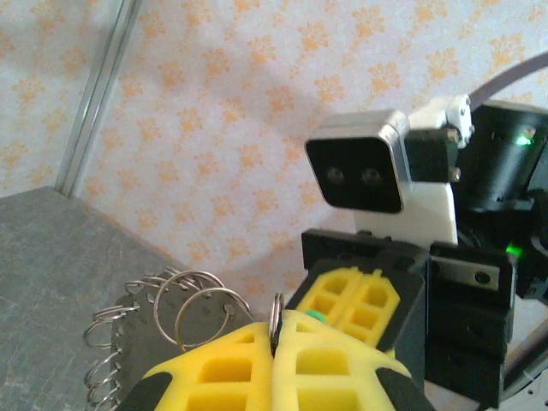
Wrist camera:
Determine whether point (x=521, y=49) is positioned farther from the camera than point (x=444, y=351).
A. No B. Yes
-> B.
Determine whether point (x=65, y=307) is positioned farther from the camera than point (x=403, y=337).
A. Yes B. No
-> A.
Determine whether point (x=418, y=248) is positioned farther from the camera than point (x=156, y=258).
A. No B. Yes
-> A.
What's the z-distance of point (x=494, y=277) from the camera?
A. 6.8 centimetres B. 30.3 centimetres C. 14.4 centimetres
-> C.
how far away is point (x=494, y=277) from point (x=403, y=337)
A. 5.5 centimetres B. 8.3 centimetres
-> A.
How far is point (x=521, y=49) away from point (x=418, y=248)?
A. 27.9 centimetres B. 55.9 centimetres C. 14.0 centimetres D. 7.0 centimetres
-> B.
